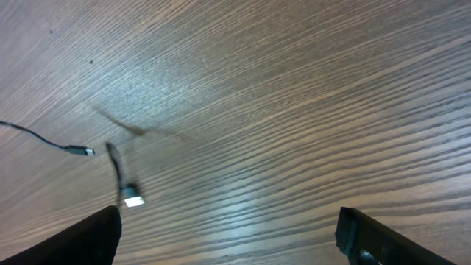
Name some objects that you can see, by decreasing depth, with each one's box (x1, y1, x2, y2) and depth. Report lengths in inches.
black USB cable: [0, 121, 95, 156], 11.9 in
black USB cable: [105, 142, 145, 208], 11.7 in

